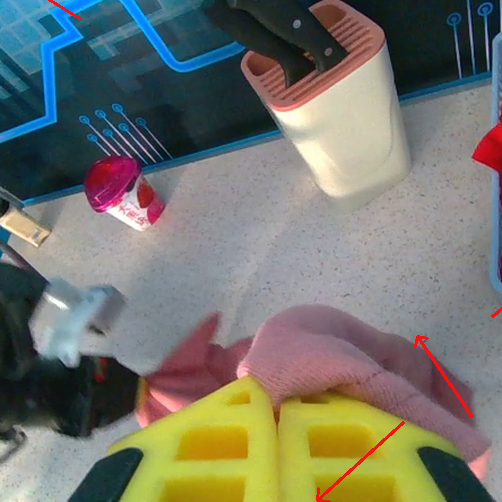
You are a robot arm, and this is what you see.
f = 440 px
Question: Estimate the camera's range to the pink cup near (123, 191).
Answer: Its depth is about 64.4 centimetres.

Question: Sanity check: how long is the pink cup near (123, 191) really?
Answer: Around 12.5 centimetres, longest side.

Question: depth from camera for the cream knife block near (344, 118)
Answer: Roughly 45.1 centimetres.

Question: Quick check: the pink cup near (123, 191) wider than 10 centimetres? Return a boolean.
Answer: False

